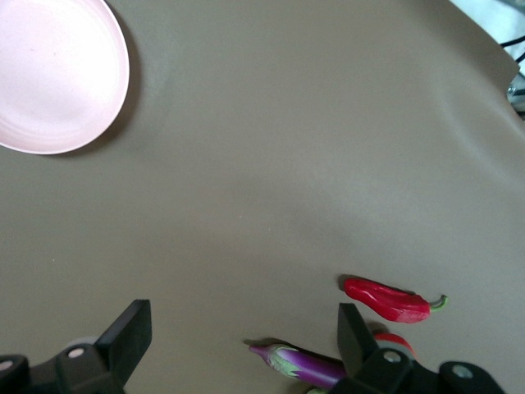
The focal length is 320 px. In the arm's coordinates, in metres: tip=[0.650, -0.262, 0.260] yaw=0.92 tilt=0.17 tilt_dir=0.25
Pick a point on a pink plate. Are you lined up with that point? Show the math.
Pink plate: at (64, 61)
Spot straight below the gripper: (230, 210)
Gap right in the picture: about -0.179 m
Gap up in the picture: about 0.183 m
Picture right, in the arm's axes = (cos(yaw), sin(yaw)) = (cos(0.92), sin(0.92)) = (0.606, 0.796)
Picture up, in the arm's axes = (-sin(yaw), cos(yaw)) = (-0.796, 0.606)
Move = gap right * picture right + gap up * picture up = -0.179 * (0.606, 0.796) + 0.183 * (-0.796, 0.606) = (-0.254, -0.032) m
New position = tip + move = (0.650, -0.262) + (-0.254, -0.032) = (0.396, -0.294) m
Distance to move = sqrt((-0.254)^2 + (-0.032)^2) = 0.256 m
Lined up (within 0.02 m)? 0.256 >= 0.02, so no
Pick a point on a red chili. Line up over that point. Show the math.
Red chili: at (394, 304)
Spot straight below the gripper: (230, 210)
Gap right in the picture: about 0.223 m
Gap up in the picture: about -0.141 m
Picture right, in the arm's axes = (cos(yaw), sin(yaw)) = (cos(0.92), sin(0.92)) = (0.606, 0.796)
Picture up, in the arm's axes = (-sin(yaw), cos(yaw)) = (-0.796, 0.606)
Move = gap right * picture right + gap up * picture up = 0.223 * (0.606, 0.796) + (-0.141) * (-0.796, 0.606) = (0.247, 0.092) m
New position = tip + move = (0.650, -0.262) + (0.247, 0.092) = (0.897, -0.170) m
Distance to move = sqrt(0.247^2 + 0.092^2) = 0.264 m
Already lined up (within 0.02 m)? 0.264 >= 0.02, so no
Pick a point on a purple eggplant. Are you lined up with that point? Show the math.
Purple eggplant: at (307, 367)
Spot straight below the gripper: (230, 210)
Gap right in the picture: about 0.097 m
Gap up in the picture: about -0.229 m
Picture right, in the arm's axes = (cos(yaw), sin(yaw)) = (cos(0.92), sin(0.92)) = (0.606, 0.796)
Picture up, in the arm's axes = (-sin(yaw), cos(yaw)) = (-0.796, 0.606)
Move = gap right * picture right + gap up * picture up = 0.097 * (0.606, 0.796) + (-0.229) * (-0.796, 0.606) = (0.241, -0.062) m
New position = tip + move = (0.650, -0.262) + (0.241, -0.062) = (0.891, -0.324) m
Distance to move = sqrt(0.241^2 + (-0.062)^2) = 0.249 m
Lined up (within 0.02 m)? 0.249 >= 0.02, so no
